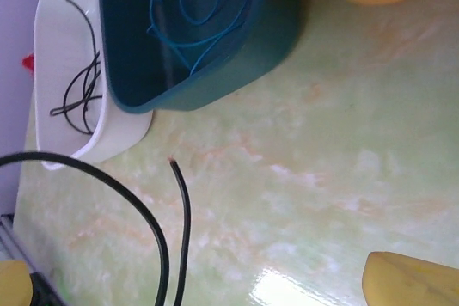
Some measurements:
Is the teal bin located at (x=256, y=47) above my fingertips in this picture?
yes
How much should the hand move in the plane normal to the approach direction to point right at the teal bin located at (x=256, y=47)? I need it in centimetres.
right 3.8 cm, then up 3.9 cm
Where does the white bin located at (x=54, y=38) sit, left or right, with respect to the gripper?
left
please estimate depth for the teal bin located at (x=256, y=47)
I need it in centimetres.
20.2 cm
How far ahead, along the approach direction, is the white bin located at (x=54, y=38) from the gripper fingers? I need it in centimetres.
39.4 cm
